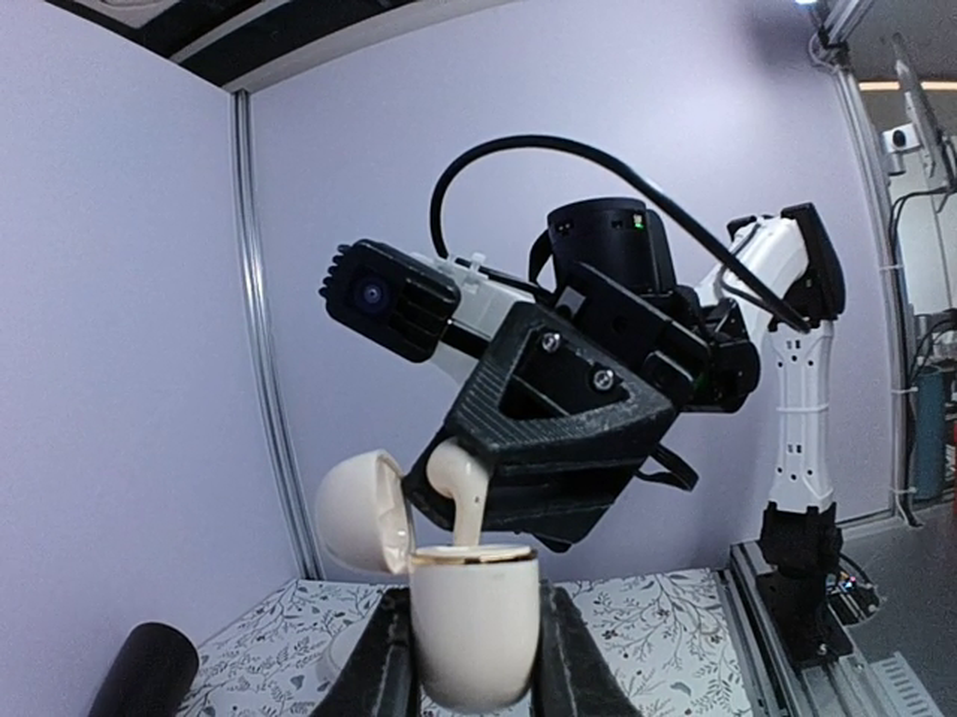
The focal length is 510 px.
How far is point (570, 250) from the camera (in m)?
0.25
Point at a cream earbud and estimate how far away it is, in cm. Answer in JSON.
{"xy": [456, 474], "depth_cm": 10.9}
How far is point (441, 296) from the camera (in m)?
0.20
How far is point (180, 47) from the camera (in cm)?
165.9
